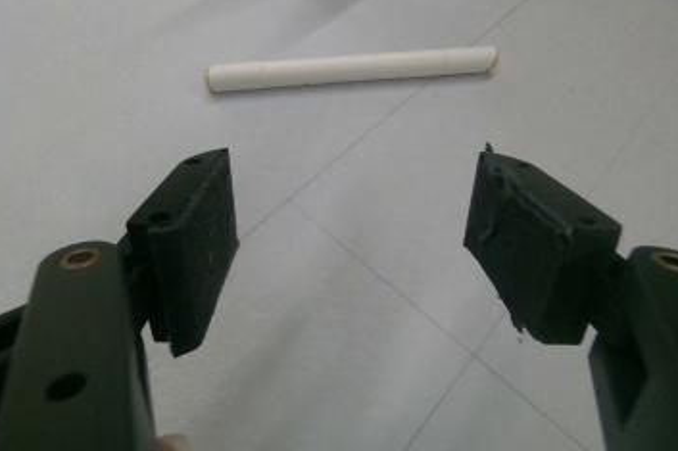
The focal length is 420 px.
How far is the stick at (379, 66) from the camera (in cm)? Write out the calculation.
Physical size ≈ 14.3 cm
Opposite edges: (206, 79), (495, 58)
Size in the image = √((495 − 206)² + (79 − 58)²) = 290 px
Distance = focal length × physical size / size in the image = 420 × 14.3 / 290 = 20.7 cm
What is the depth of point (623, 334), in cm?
7.0
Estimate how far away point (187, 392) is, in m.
0.136
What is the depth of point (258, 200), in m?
0.174
